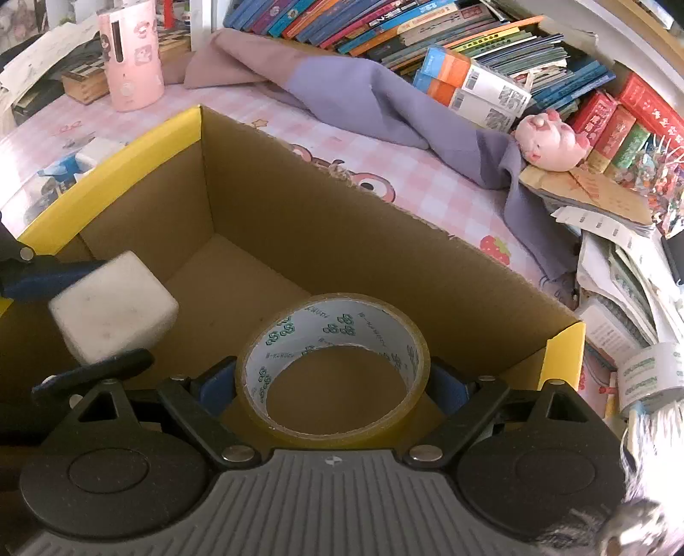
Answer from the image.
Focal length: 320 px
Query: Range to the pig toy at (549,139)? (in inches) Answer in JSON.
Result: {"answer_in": 11.2}
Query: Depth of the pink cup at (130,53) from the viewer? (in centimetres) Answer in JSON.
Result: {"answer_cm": 26.9}
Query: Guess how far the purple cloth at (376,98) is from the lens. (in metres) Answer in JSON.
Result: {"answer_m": 0.351}
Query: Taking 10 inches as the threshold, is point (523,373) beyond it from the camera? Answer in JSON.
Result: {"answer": false}
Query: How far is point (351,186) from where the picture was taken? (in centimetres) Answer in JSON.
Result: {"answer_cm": 14.4}
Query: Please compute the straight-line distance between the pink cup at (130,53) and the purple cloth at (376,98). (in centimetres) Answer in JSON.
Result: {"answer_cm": 33.6}
